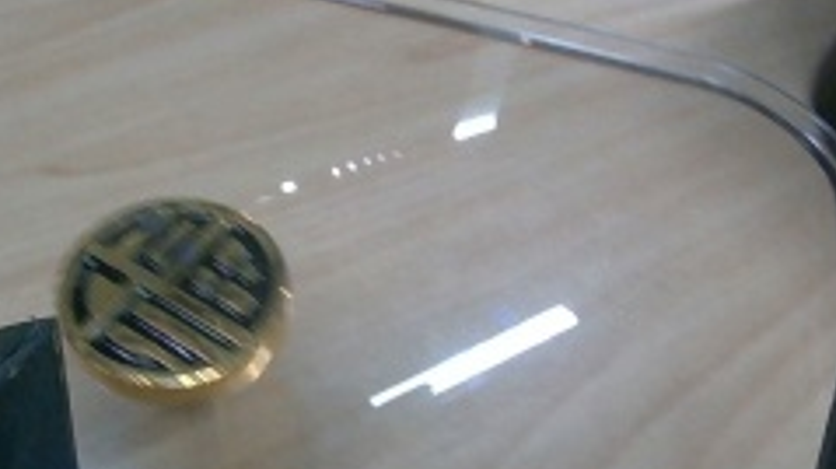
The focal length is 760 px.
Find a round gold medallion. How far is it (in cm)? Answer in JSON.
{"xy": [169, 302], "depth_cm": 10.8}
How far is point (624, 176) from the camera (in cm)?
17.5
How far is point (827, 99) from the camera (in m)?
0.19
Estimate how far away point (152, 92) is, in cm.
18.0
